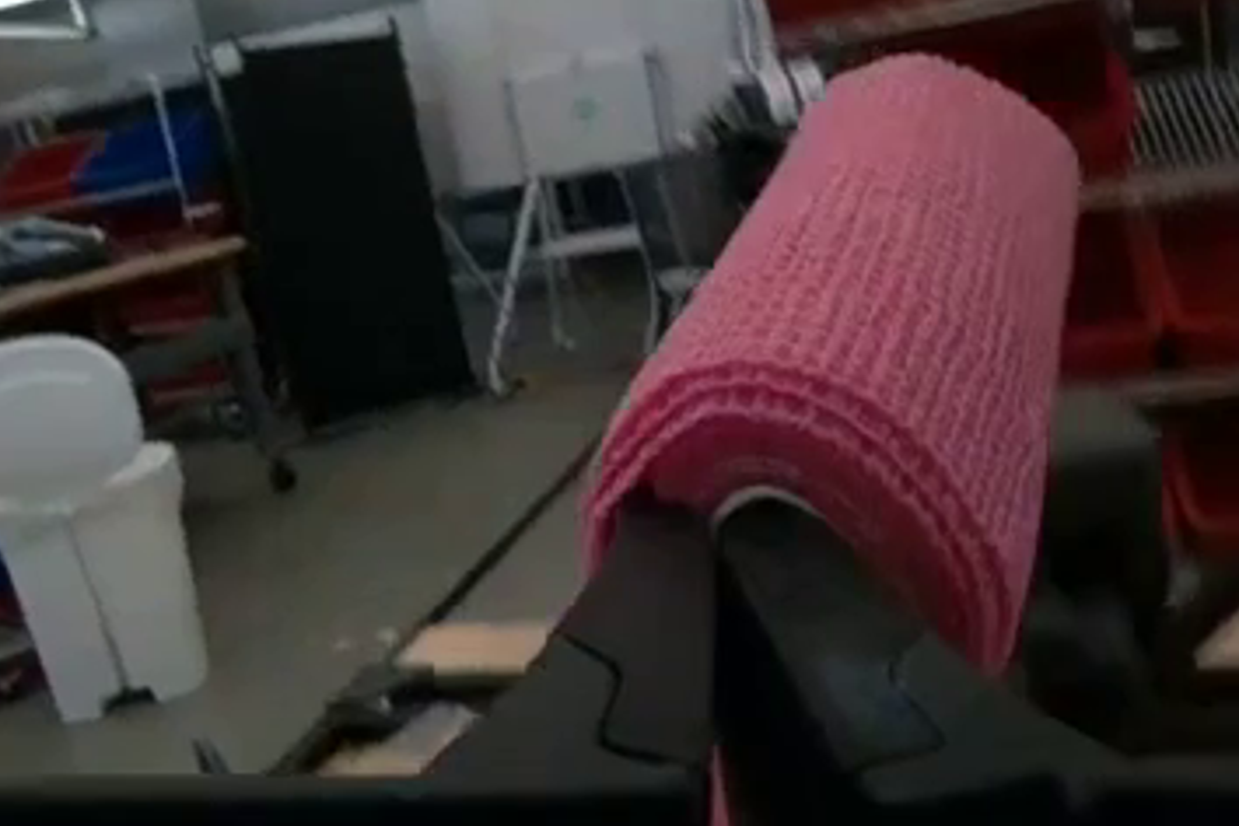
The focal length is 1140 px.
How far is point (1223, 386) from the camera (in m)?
1.780
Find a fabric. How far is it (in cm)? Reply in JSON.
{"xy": [848, 376], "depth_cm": 9.9}
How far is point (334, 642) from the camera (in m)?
2.905
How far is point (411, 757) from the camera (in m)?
0.759
